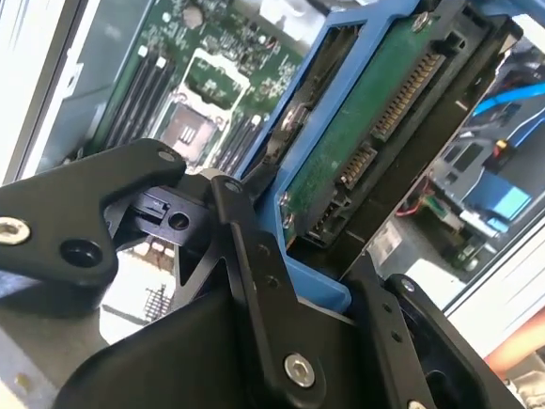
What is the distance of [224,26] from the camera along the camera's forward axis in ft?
1.305

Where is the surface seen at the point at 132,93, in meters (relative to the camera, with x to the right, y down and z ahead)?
(-0.159, -0.126, 0.424)

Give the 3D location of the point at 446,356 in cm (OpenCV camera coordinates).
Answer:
(4.8, 4.2, 10.2)

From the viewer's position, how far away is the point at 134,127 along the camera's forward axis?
44.0 cm

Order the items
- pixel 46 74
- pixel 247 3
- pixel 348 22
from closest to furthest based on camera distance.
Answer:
pixel 348 22 < pixel 46 74 < pixel 247 3

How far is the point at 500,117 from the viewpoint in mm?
334

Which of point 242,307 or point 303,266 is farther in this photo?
point 303,266

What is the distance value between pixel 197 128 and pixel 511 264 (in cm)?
36.1

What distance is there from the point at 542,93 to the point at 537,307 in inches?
8.63

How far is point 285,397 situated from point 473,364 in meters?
0.063

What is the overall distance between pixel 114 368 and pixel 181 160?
0.068m

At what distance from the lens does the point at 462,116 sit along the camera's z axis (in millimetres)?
105

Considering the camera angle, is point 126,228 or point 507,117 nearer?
point 126,228

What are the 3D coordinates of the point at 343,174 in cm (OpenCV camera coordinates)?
(2.2, -0.9, 11.5)

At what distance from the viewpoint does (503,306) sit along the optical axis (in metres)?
0.373

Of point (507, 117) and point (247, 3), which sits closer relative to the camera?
point (507, 117)

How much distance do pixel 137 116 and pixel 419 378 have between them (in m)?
0.425

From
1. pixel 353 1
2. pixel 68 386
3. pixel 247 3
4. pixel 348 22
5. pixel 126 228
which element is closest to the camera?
pixel 68 386

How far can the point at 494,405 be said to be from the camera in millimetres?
85

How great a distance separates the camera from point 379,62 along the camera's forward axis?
119 mm

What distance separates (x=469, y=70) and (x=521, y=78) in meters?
0.270

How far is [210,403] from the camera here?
0.063 metres

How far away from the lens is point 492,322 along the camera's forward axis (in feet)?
1.257
